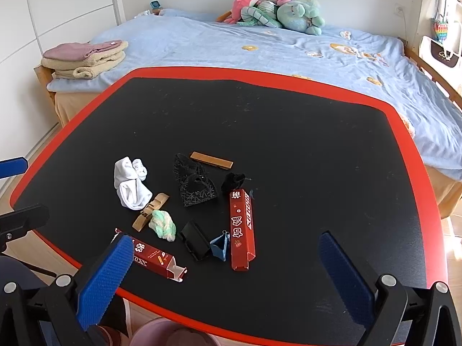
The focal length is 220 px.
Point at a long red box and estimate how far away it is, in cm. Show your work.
Location: (242, 225)
Edge pixels: (229, 230), (253, 229)
Size in pixels = sqrt((253 - 229)**2 + (230 - 229)**2) = 24 px
Actual size ~ 2.5 cm
Depth = focal length * actual size / size in pixels = 220 * 2.5 / 24 = 22.9 cm
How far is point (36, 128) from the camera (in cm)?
107.7
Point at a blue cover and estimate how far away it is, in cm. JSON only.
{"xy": [297, 54], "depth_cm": 77.5}
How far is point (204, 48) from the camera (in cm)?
83.1
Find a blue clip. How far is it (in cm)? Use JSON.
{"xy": [220, 247], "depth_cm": 20.6}
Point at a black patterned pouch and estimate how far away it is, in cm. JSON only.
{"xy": [195, 184], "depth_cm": 24.1}
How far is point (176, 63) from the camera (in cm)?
71.9
